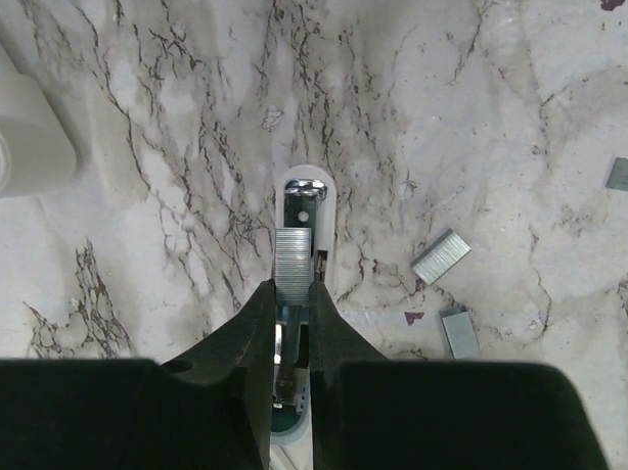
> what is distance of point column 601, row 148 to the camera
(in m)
0.168
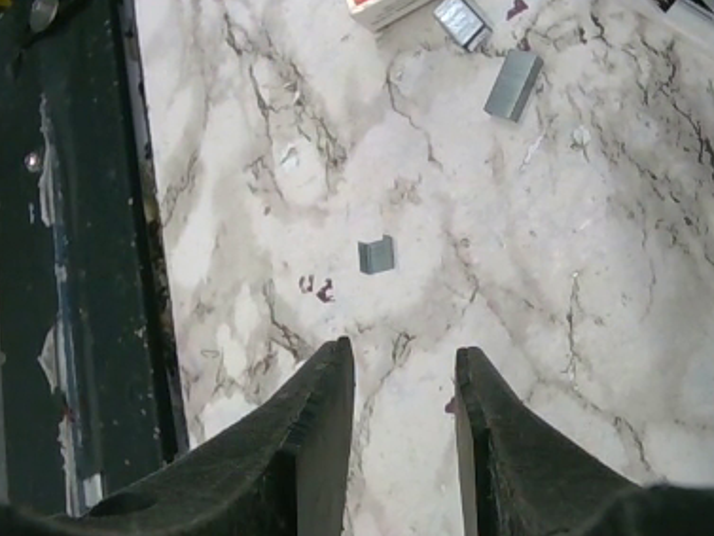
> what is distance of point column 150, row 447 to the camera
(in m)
0.362
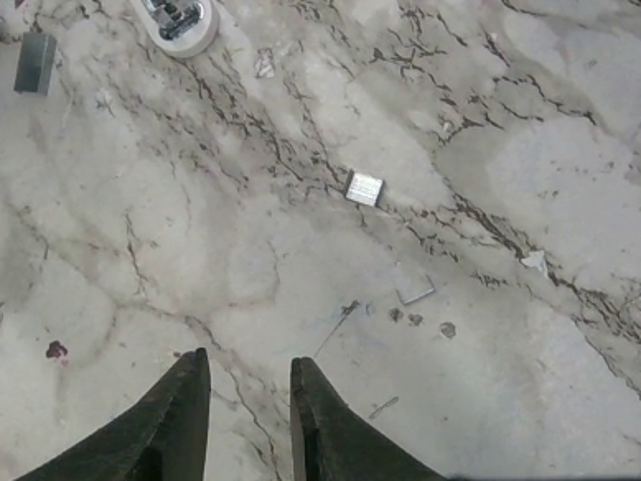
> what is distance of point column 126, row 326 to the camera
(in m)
0.251
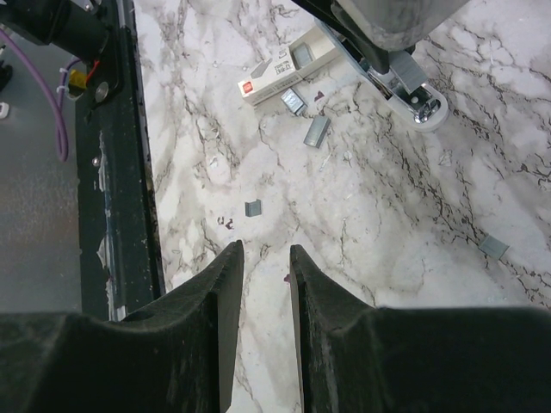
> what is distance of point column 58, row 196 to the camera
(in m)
0.486
